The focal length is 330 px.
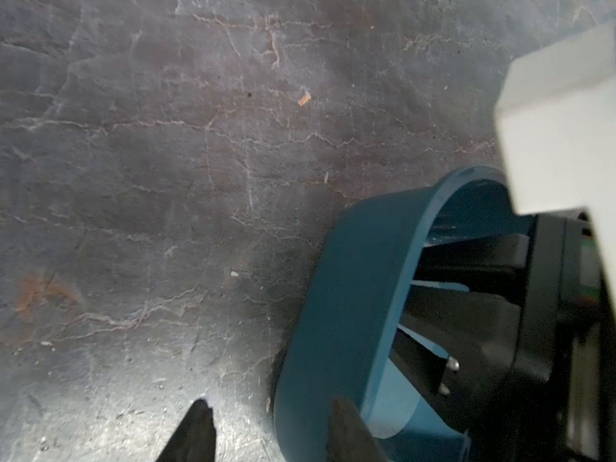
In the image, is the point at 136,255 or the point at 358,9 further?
the point at 358,9

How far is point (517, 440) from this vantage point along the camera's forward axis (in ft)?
0.37

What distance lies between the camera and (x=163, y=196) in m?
0.13

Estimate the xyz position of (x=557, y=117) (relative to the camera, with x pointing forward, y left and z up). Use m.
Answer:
(0.077, -0.051, 0.022)

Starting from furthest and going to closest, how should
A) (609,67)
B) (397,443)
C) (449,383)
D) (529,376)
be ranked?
(397,443) → (449,383) → (529,376) → (609,67)

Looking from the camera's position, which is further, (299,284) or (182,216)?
(299,284)

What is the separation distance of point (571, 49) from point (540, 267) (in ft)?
0.25

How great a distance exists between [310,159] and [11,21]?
127 mm

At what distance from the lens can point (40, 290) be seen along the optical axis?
10.2cm

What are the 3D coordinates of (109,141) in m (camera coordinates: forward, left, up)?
(0.114, 0.075, 0.032)

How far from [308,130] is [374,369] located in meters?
0.11

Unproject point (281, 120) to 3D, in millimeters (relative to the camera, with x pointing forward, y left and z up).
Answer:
(159, 14, 50)

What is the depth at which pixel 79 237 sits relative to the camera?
10.9cm

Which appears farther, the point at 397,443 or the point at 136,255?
the point at 397,443

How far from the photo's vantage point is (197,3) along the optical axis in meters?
0.13

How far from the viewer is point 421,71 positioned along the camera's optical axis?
22.0 centimetres

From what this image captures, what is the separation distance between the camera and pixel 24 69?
0.321 ft

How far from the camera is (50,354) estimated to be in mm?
104

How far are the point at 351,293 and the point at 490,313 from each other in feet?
0.16

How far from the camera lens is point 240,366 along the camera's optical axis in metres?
0.15

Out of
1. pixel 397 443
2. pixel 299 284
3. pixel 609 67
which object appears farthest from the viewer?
pixel 397 443

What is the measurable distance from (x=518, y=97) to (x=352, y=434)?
0.268ft
